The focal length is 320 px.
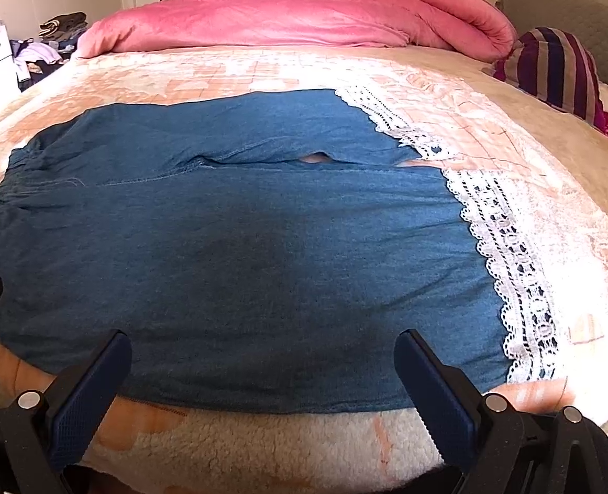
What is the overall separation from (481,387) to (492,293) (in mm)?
64

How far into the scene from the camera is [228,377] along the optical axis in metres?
0.142

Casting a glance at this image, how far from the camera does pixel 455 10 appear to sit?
0.873m

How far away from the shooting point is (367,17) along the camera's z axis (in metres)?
0.795

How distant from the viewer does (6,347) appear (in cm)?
13.9

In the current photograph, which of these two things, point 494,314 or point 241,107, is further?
point 241,107

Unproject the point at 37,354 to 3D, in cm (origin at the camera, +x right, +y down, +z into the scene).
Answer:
(-16.1, 6.9, 13.9)

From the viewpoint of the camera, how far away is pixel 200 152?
0.272 metres

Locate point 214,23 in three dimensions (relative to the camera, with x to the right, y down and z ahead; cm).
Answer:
(-22.9, -63.0, 71.9)

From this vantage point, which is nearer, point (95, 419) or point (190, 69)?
point (95, 419)

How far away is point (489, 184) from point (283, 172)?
0.637 feet

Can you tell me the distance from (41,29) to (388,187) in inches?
106.12

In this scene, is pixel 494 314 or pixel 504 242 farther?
pixel 504 242

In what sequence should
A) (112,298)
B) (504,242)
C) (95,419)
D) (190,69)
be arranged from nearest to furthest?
(95,419) < (112,298) < (504,242) < (190,69)

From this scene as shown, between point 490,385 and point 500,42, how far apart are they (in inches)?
52.92

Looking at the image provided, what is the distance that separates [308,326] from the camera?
0.544 ft

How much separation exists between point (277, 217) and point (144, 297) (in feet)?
0.347

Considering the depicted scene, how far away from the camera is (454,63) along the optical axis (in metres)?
0.827

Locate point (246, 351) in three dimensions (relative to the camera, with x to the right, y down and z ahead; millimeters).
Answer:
(-28, 52, 153)

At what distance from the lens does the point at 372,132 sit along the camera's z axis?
1.125 feet

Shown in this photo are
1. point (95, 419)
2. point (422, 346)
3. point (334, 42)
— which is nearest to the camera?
point (95, 419)

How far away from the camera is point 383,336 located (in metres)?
0.166

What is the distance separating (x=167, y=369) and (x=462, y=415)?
13.7 centimetres
